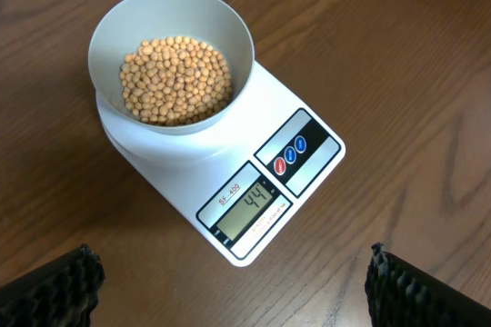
Q1. Camera distance of the white bowl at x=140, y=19?
A1. Around 238mm.

Q2. The display - right of the hand or not? Reply YES or NO.
A2. YES.

Q3. Estimate how far the white bowl sits to the left or right of the gripper tips.
A3. Left: 78mm.

